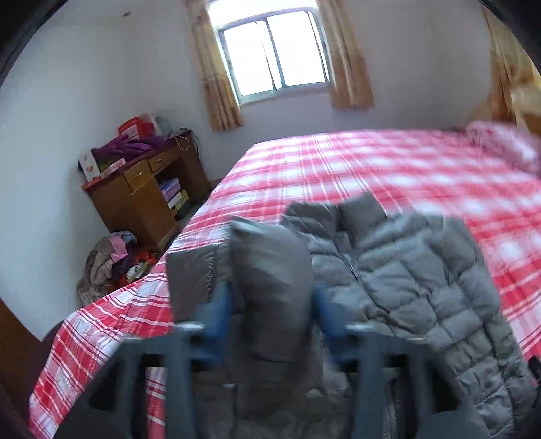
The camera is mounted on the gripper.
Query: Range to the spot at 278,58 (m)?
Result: 1.51
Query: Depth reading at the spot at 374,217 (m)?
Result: 0.36
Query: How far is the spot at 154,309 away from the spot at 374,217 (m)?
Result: 0.45
